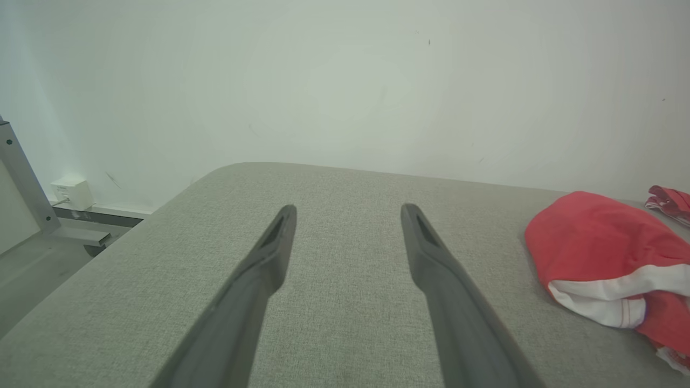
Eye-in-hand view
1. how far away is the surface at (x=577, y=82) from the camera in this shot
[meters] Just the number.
0.548
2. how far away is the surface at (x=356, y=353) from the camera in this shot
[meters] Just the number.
0.202
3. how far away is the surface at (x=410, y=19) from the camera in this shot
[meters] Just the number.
0.525
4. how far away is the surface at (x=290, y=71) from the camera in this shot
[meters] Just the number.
0.587
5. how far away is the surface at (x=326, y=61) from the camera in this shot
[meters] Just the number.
0.572
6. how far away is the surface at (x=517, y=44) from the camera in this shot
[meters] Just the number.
0.527
